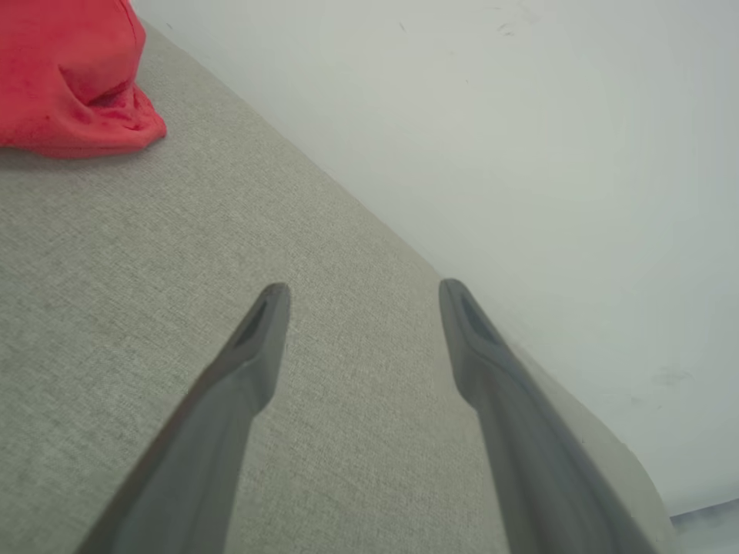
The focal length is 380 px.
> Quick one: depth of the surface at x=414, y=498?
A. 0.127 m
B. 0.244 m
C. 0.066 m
B
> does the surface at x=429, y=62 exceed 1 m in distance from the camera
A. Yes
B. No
B
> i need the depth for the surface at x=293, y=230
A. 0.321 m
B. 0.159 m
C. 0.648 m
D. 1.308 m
A
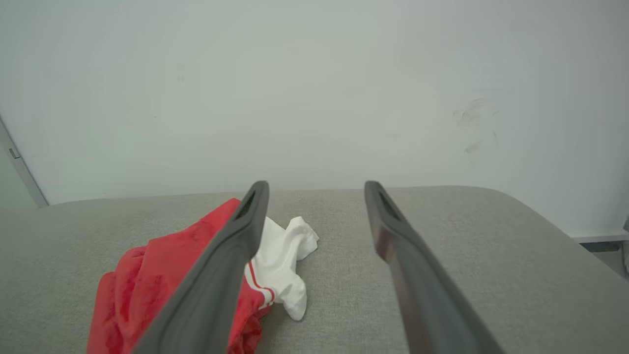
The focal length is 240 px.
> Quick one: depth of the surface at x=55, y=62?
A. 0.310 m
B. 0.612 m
B
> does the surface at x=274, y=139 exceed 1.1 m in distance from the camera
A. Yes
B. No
B
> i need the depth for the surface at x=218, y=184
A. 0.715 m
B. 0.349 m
A
